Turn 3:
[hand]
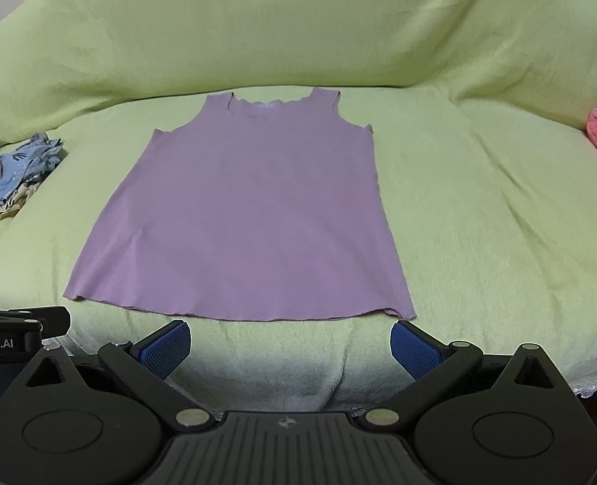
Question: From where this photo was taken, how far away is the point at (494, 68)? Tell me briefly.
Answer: 19.9 in from the camera.

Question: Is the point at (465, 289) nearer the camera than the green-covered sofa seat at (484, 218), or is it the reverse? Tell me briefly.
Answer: Closer: the point at (465, 289)

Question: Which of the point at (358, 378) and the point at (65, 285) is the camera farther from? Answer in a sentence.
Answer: The point at (65, 285) is the farther one.

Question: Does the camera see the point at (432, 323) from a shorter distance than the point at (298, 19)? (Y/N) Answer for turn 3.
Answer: Y

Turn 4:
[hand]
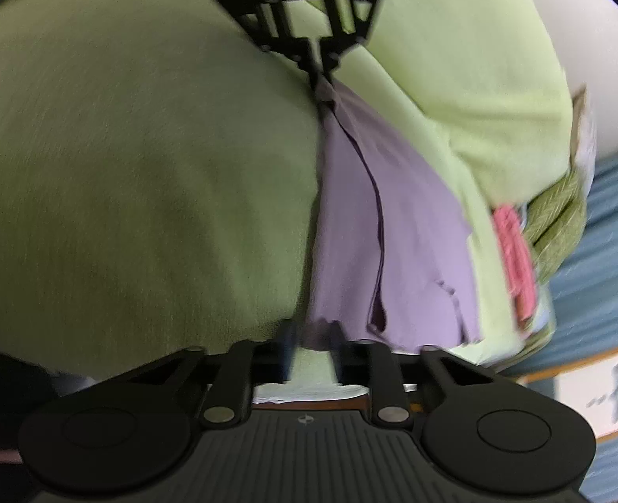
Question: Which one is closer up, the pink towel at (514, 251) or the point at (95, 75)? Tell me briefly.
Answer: The point at (95, 75), I think.

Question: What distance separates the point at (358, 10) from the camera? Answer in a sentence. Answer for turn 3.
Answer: I'd say 19.5 in.

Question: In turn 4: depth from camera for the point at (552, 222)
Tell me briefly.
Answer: Estimated at 31.9 in.

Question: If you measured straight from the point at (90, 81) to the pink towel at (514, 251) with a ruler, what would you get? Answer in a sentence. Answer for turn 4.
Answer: I'd say 43.1 in.

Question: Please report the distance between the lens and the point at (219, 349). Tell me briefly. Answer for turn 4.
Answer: Looks like 5.3 in.

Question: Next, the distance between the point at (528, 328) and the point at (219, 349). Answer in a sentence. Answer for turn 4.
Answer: They're about 39.5 in apart.

